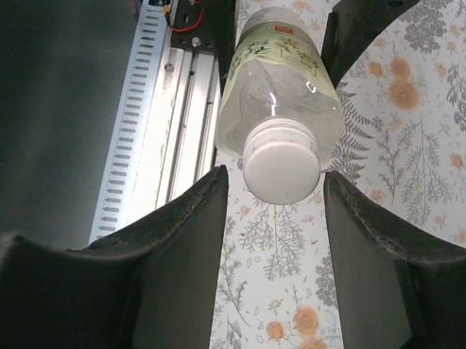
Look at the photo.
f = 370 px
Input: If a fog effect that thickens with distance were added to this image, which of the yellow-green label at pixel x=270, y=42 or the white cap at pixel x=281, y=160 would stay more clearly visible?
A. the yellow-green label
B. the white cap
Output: B. the white cap
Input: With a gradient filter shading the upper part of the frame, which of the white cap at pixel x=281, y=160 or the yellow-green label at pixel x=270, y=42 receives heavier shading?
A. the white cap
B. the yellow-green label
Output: B. the yellow-green label
